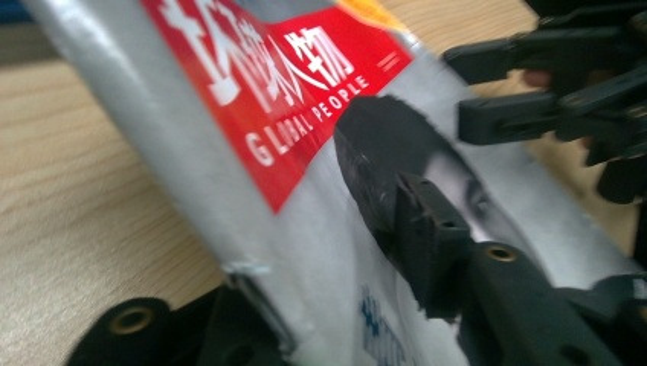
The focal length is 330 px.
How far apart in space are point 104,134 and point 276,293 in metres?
0.093

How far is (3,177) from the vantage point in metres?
0.093

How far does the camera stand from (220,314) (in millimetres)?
56

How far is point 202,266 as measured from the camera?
109mm

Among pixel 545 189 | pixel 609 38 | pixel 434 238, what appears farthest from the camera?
pixel 545 189

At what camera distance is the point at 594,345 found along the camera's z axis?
0.153ft

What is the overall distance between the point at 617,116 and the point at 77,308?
0.683ft

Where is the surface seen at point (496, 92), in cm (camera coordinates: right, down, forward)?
(13.3, -7.0, 25.4)

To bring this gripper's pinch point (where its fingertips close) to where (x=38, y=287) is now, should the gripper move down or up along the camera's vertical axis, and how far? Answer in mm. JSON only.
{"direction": "down", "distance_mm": 21}

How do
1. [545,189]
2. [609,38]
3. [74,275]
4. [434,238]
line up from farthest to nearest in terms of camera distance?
[545,189], [609,38], [74,275], [434,238]

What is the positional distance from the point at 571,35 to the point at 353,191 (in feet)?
0.526

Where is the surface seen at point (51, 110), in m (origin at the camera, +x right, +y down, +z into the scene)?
(-0.089, -0.024, 0.108)

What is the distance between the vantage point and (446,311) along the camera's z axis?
0.078m

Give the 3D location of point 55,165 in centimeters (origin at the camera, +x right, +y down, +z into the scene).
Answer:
(-8.3, -0.5, 10.2)

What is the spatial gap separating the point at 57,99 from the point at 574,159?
0.339 metres

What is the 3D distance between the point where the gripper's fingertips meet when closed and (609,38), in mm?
169

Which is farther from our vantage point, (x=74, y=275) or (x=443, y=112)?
(x=443, y=112)

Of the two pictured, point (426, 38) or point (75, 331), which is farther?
point (426, 38)

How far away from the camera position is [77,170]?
0.105 metres

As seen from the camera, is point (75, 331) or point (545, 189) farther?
point (545, 189)

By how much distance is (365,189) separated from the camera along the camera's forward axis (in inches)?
4.58

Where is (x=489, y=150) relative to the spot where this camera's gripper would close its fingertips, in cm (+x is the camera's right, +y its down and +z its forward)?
(9.4, -2.8, 9.4)

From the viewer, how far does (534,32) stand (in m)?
0.190

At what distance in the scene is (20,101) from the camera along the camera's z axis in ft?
0.341

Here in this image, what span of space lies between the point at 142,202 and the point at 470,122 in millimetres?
146

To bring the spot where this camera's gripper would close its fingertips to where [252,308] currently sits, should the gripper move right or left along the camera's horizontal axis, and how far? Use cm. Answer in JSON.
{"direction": "left", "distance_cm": 2.2}

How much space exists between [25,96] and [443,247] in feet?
0.436
